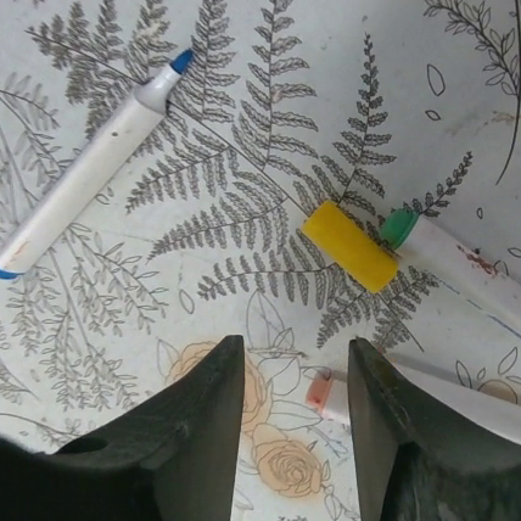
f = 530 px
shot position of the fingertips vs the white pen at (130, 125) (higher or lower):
lower
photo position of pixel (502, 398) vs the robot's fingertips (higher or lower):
lower
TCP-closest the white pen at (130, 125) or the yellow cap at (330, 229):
the yellow cap
